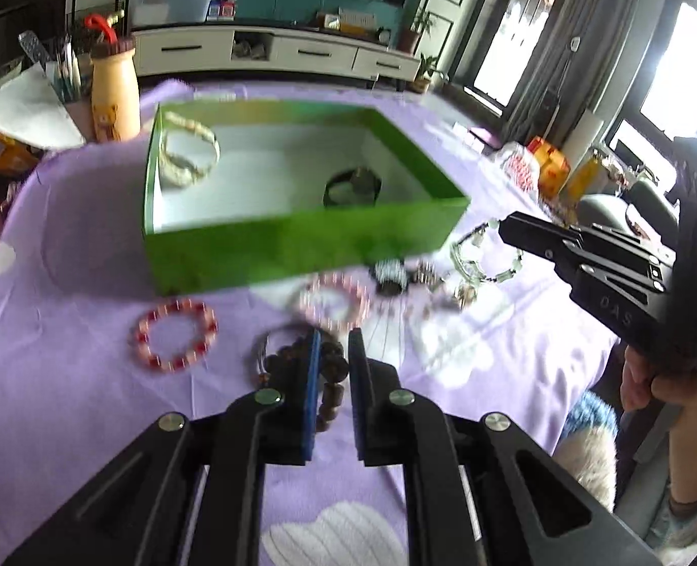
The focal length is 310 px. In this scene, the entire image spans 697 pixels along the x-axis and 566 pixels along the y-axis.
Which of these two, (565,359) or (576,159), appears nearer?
(565,359)

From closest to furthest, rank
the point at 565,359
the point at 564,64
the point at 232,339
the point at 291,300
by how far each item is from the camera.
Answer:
the point at 232,339, the point at 291,300, the point at 565,359, the point at 564,64

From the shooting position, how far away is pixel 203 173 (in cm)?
27.8

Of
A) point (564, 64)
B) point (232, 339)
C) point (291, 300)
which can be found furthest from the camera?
point (564, 64)

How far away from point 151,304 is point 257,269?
88mm

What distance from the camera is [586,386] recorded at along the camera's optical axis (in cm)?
27.1

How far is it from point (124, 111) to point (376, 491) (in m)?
0.473

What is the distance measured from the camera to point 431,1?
1693 mm

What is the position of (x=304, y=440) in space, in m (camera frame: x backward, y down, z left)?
(-0.070, 0.039, 0.010)

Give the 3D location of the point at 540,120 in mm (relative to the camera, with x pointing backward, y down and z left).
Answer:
(-1644, -1085, -1358)

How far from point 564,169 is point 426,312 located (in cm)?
155.0

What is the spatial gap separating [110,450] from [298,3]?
2353mm

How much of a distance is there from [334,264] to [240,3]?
209.7 cm

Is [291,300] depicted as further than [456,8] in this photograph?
No

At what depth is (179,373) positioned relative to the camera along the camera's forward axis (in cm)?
18.0

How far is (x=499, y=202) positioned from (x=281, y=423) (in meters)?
0.497

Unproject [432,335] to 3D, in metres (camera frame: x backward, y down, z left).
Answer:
(-0.262, 0.046, -0.072)

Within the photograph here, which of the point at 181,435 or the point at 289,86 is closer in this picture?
the point at 181,435

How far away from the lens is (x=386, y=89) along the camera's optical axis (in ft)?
6.853

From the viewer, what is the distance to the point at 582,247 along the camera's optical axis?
0.153 metres

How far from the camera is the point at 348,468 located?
17.7 centimetres

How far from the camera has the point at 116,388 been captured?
156 millimetres

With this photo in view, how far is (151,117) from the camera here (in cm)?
34.9
